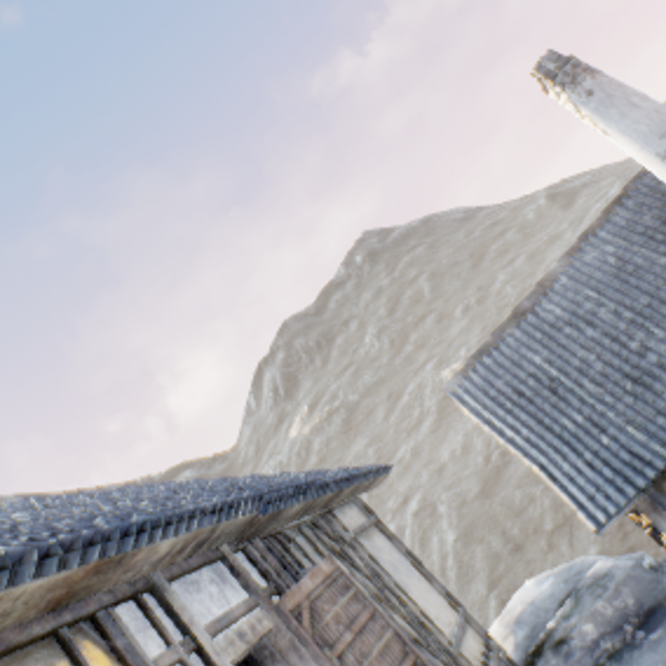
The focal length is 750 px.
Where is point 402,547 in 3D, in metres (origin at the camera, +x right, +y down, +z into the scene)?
(0.99, 3.19, 12.62)

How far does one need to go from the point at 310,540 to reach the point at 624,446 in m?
5.40

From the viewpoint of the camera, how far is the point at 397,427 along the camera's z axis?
77266mm

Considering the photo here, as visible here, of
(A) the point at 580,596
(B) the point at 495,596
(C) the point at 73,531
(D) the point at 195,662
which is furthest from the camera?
(B) the point at 495,596

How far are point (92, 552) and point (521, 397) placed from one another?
10599 mm

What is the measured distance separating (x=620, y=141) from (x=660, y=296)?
9.06 ft

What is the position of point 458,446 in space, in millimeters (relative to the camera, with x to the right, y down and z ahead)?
(9270, 8065, 61335)

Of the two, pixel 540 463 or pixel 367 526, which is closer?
pixel 367 526

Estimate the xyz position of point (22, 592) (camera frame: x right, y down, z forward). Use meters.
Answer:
(-1.35, 1.08, 3.35)

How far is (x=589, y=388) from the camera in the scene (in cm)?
1280

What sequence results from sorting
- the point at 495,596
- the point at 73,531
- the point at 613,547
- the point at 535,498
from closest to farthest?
the point at 73,531 → the point at 613,547 → the point at 495,596 → the point at 535,498

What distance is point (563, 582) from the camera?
15.2m

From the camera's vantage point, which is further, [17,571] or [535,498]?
[535,498]

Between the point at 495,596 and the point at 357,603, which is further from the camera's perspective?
the point at 495,596

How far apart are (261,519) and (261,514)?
9cm

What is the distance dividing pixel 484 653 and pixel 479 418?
3.84 m

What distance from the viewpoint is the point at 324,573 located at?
726 cm

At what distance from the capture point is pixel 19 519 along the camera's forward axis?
5286 millimetres

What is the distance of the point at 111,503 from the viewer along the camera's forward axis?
6948mm

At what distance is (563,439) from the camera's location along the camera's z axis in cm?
1261

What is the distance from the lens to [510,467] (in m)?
52.5

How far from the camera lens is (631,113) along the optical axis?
37.1 ft

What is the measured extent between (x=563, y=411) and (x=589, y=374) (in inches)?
29.5
